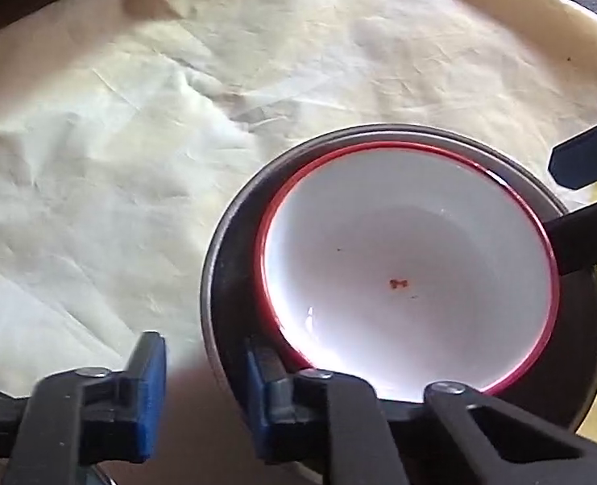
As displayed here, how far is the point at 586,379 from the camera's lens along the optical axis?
161 mm

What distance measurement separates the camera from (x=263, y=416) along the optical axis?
0.341ft

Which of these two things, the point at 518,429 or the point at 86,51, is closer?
the point at 518,429

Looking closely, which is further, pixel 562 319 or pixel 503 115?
pixel 503 115

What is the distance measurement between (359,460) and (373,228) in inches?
4.39

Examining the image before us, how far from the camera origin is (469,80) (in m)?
0.285

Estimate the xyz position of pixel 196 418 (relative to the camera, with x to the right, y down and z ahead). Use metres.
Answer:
(-0.033, 0.060, 0.197)

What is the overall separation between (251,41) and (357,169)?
0.147 metres

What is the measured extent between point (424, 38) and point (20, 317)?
23.8 centimetres

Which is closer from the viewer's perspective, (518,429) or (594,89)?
(518,429)

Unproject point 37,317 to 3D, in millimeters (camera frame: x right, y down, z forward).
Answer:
(-98, 30, 212)

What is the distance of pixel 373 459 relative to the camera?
0.079m

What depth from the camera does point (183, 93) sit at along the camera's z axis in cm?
27.7

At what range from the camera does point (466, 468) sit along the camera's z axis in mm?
76

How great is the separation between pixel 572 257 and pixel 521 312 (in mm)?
26

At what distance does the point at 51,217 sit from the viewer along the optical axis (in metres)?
0.236

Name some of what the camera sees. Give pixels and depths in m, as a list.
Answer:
- dark metal bowl [233,262]: 0.165 m
- cream tablecloth [39,101]: 0.269 m

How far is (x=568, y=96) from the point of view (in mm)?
280
